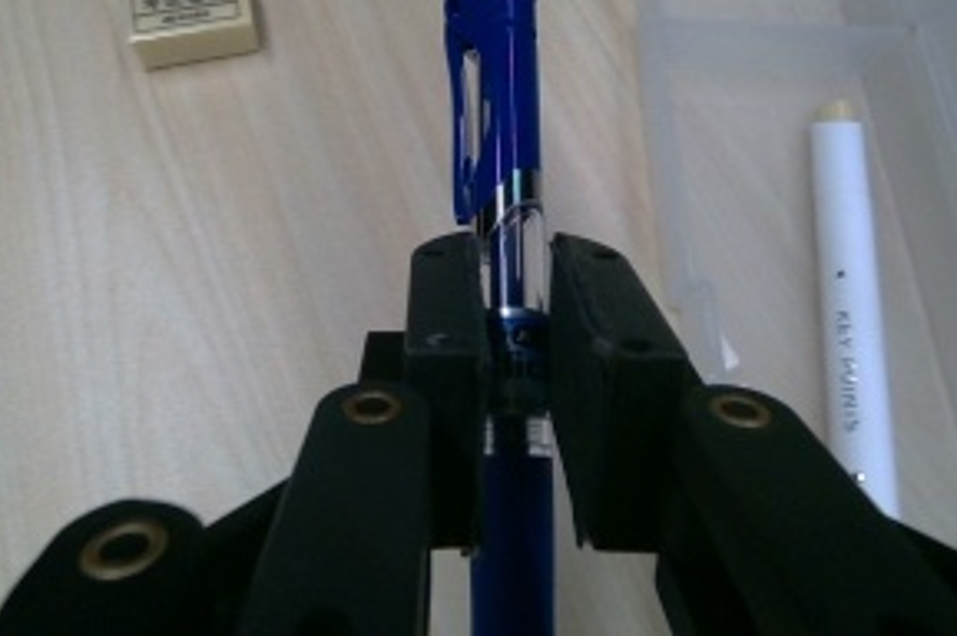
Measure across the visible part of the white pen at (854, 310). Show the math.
Real size ≈ 1.3 cm
Opposite edges: (821, 313), (881, 308)
Size in pixels = √((881 - 821)² + (313 - 308)²) = 60 px
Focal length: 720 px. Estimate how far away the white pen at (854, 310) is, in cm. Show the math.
Distance = focal length · real size / size in pixels = 720 · 1.3 / 60 = 15.6 cm
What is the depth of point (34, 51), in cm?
19.5
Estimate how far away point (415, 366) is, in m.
0.070
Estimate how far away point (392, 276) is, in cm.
17.7
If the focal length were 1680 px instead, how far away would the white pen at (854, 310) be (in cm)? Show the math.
Distance = focal length · real size / size in pixels = 1680 · 1.3 / 60 = 36.4 cm
